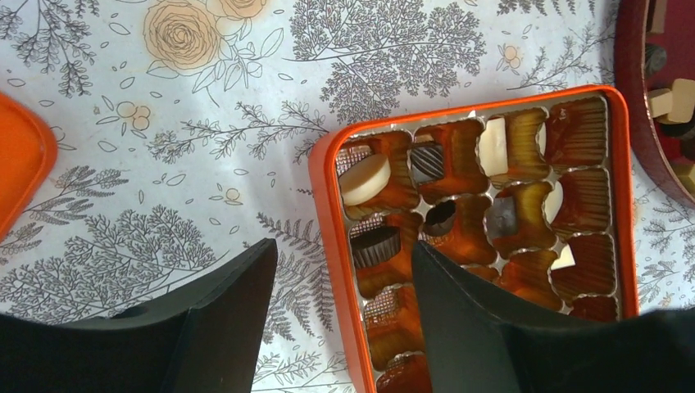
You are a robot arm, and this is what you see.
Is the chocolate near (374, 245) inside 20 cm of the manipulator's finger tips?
yes
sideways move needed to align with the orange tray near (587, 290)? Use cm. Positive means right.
+16.2
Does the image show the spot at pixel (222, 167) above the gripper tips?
yes
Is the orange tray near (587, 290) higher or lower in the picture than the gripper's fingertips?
lower
